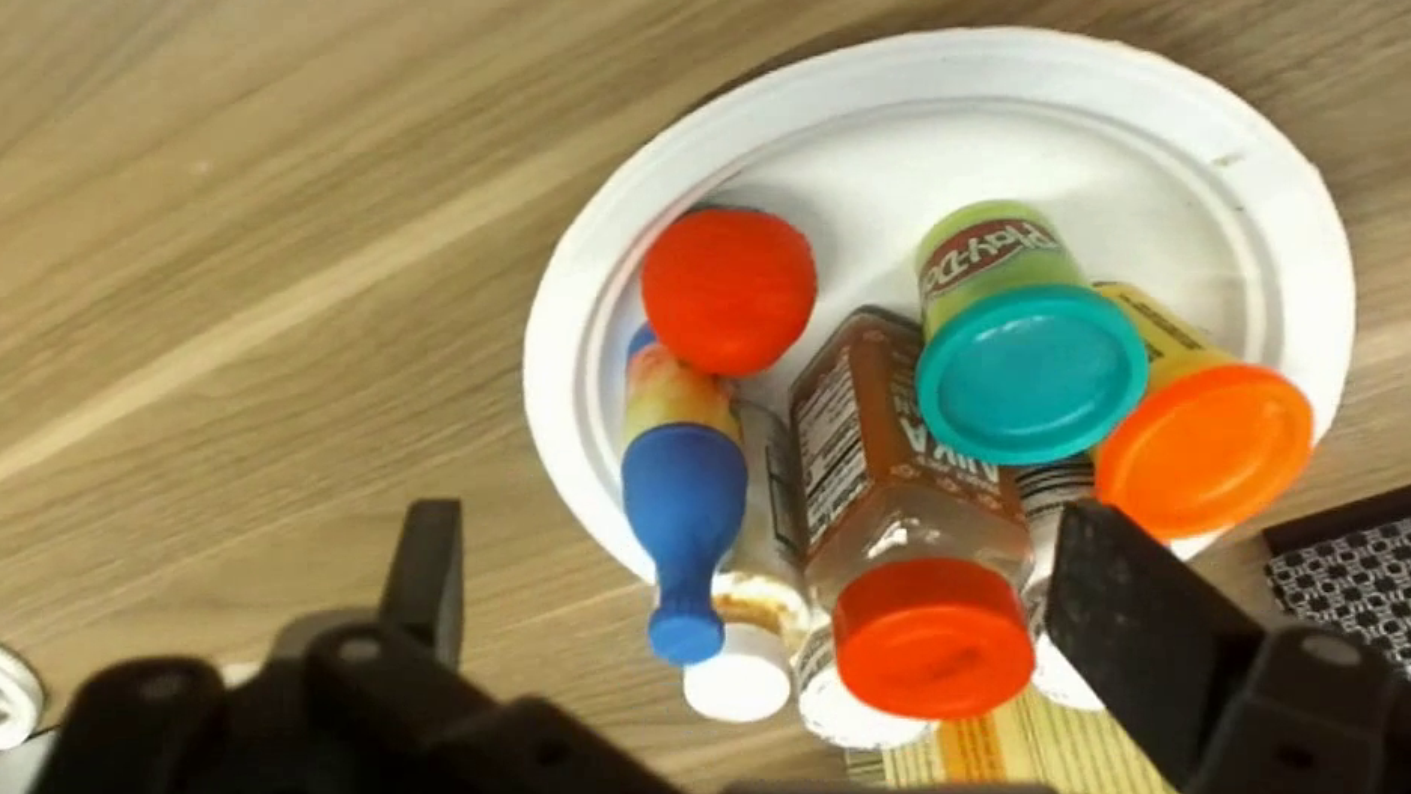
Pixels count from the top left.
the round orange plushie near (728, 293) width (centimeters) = 4
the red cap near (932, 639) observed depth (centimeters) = 24
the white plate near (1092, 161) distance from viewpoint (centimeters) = 28
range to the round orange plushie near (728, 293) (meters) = 0.27
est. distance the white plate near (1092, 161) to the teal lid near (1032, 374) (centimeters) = 6
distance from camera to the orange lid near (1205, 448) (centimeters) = 26
